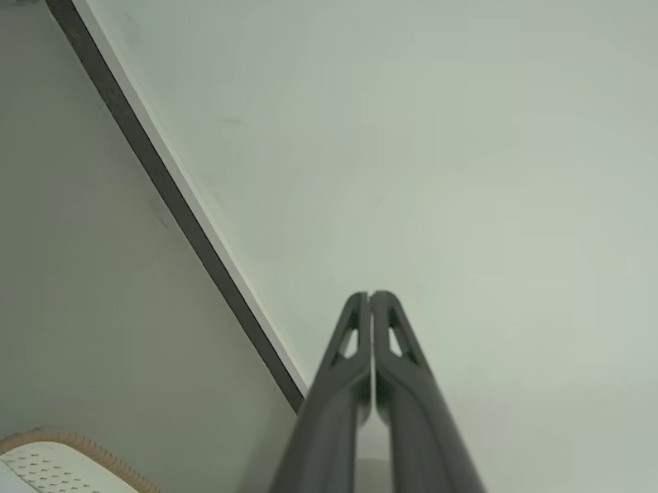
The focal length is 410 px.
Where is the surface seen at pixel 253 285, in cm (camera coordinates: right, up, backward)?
(-14.6, -7.9, -80.6)

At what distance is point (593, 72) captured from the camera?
0.539m

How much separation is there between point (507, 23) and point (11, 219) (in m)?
0.687

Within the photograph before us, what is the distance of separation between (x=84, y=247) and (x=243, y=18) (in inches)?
15.78

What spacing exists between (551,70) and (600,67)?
66mm

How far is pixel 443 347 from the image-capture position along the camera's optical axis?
2.561ft

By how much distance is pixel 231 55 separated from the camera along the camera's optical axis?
0.633 m

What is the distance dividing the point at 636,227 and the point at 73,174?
87.1cm

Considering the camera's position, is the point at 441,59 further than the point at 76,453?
Yes

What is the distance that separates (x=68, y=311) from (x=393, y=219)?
49.4 centimetres

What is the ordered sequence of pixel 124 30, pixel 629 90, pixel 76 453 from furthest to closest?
1. pixel 124 30
2. pixel 629 90
3. pixel 76 453

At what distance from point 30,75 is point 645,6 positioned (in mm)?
837

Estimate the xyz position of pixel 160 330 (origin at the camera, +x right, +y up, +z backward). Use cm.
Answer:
(-27.3, -13.8, -66.8)

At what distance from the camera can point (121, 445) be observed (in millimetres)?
545

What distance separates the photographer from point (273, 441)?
2.722ft

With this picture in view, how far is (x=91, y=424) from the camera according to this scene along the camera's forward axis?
0.517m

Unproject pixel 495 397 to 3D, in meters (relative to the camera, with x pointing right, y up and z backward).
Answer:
(0.355, -0.322, -0.809)

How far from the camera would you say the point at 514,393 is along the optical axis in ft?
2.605

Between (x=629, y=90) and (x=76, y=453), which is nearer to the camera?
(x=76, y=453)

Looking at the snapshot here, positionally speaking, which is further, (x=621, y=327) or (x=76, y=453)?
(x=621, y=327)

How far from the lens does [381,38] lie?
0.581 metres

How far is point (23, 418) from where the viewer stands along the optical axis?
452mm

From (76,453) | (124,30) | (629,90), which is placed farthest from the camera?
(124,30)
